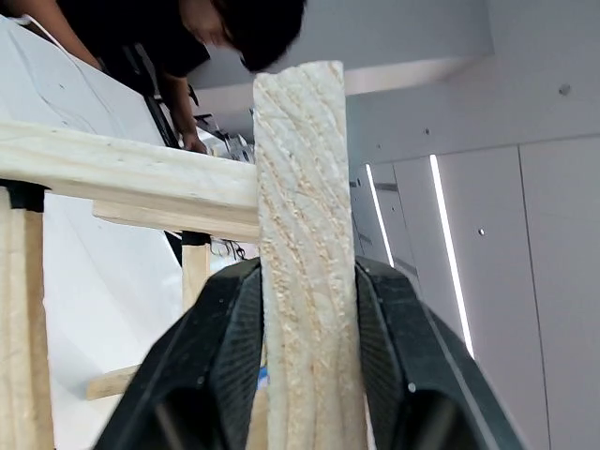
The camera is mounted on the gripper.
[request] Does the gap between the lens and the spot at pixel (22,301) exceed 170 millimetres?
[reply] No.
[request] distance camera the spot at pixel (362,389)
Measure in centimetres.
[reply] The camera is 7.6 centimetres from the spot at pixel (362,389).
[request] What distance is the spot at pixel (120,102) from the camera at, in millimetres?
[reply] Roughly 586 millimetres from the viewpoint.
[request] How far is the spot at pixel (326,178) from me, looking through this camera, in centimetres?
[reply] That's 8.2 centimetres.
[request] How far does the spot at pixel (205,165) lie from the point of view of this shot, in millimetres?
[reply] Looks like 99 millimetres.
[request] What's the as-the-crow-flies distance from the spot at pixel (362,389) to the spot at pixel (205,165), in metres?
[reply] Estimated: 0.086 metres.
